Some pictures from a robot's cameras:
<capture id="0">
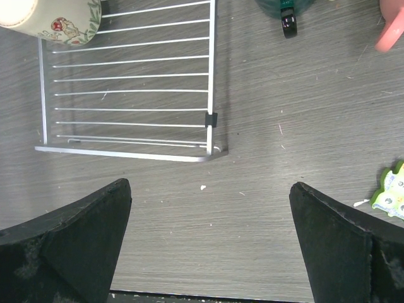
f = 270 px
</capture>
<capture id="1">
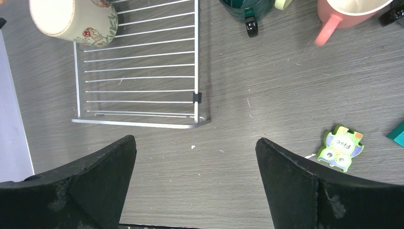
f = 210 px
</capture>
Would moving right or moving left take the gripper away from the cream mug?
right
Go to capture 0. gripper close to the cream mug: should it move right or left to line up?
left
